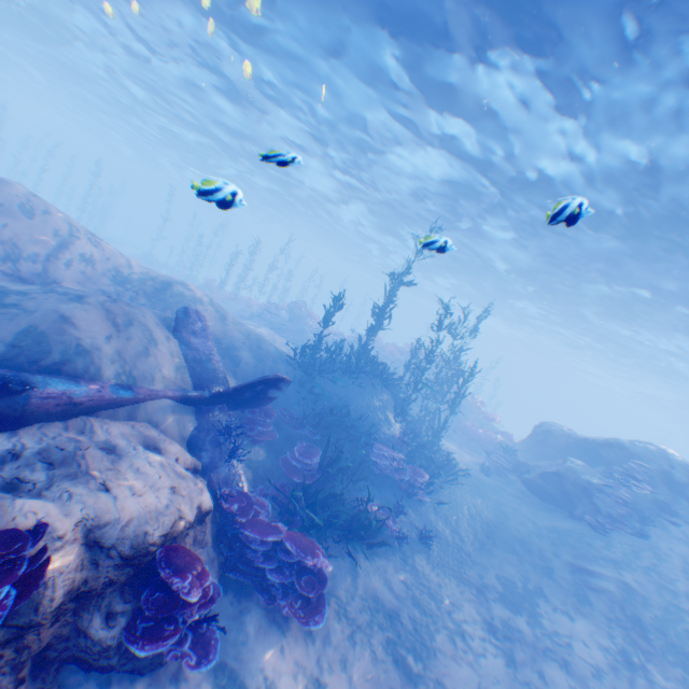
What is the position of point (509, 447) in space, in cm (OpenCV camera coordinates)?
(804, 500, 1677)

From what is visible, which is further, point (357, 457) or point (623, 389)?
point (623, 389)

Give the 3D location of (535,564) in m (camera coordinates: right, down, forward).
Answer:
(5.56, 6.41, 10.03)

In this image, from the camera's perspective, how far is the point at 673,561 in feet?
33.5

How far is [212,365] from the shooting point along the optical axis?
8453 millimetres

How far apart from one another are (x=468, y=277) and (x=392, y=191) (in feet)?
47.7

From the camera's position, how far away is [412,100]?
531 inches

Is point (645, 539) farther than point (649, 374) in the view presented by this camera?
No

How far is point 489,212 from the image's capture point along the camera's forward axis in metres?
19.2

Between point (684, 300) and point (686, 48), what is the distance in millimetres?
15820

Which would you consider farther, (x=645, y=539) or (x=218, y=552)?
(x=645, y=539)

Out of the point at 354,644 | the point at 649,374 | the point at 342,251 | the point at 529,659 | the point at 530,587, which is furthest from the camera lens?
the point at 342,251

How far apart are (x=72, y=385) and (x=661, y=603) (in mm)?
14611

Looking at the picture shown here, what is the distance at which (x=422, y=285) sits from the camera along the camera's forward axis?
1896 inches

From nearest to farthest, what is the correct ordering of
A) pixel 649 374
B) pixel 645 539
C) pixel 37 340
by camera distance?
pixel 37 340 < pixel 645 539 < pixel 649 374

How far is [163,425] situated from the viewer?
6.57m

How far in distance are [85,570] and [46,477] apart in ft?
4.10

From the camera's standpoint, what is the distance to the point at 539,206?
16359 millimetres

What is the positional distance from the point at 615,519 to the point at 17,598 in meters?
14.9

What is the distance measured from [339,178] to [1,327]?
895 inches

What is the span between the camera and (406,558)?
8812 mm

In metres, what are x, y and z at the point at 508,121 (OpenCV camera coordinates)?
(5.82, -7.92, 12.22)

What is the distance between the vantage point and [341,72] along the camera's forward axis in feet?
45.3
